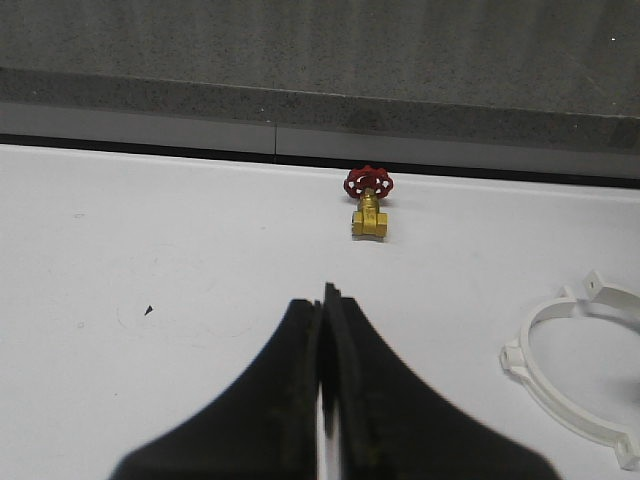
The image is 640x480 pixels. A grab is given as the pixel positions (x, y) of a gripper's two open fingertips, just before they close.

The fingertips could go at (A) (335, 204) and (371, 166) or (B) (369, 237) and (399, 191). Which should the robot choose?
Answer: B

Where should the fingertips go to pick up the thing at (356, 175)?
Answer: [[343, 178], [397, 219]]

